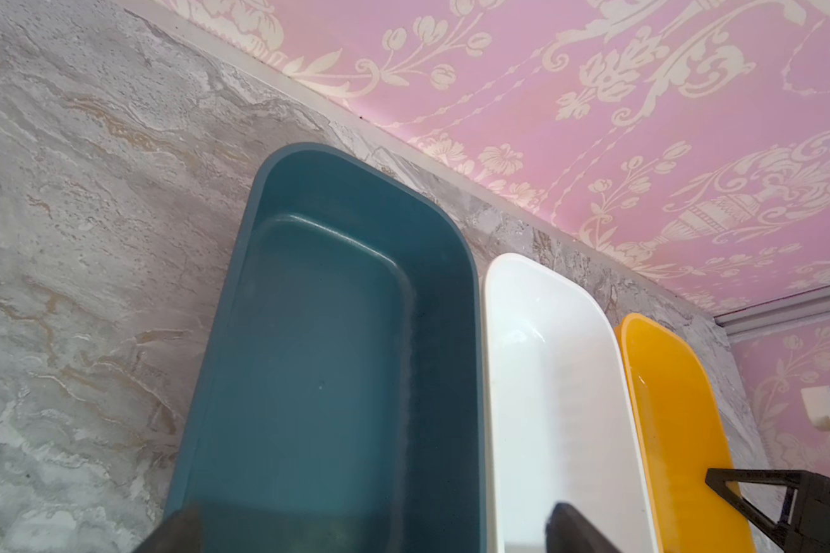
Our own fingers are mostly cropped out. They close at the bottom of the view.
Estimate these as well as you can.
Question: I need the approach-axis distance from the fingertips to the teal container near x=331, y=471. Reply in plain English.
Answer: 123 millimeters from the fingertips.

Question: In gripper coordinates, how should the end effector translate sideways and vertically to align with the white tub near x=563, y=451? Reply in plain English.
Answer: You'd move 166 millimeters to the right and 197 millimeters down.

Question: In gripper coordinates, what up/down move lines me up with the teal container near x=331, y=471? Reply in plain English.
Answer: Shift 124 millimeters down.

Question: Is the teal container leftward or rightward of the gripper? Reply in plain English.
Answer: The answer is left.

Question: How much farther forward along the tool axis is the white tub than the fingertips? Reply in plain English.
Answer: I'd say 205 millimeters.

